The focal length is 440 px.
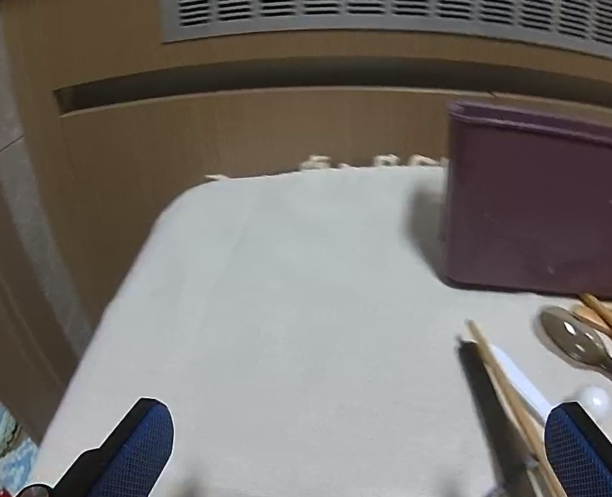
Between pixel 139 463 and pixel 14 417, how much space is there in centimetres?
65.7

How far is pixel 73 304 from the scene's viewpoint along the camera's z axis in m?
0.540

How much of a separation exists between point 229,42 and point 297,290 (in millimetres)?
234

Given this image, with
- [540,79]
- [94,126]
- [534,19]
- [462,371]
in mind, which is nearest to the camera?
[462,371]

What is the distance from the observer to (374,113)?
1.279 feet

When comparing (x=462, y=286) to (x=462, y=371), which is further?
(x=462, y=286)

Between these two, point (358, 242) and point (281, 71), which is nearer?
point (358, 242)

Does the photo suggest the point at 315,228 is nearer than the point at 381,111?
Yes

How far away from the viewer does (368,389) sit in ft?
0.705

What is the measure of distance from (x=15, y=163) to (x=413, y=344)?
45.8 cm

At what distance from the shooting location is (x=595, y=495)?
6.7 centimetres

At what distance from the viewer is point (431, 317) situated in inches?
10.07

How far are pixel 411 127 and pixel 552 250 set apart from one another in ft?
0.641

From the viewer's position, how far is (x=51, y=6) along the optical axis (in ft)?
1.137

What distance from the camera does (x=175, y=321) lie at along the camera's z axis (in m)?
0.266

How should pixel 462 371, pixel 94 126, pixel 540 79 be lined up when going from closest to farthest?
pixel 462 371 → pixel 540 79 → pixel 94 126

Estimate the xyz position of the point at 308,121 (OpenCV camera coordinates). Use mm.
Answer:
(0, -118, 401)

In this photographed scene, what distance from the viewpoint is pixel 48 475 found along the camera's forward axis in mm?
176

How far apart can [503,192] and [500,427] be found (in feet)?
0.426

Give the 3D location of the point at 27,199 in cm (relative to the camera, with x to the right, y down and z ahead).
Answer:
(-33.1, -6.1, 44.5)

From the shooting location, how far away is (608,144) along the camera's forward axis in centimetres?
19.7

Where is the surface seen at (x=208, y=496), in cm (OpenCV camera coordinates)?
(-4.6, 10.8, 16.9)

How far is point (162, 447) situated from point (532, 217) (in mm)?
226
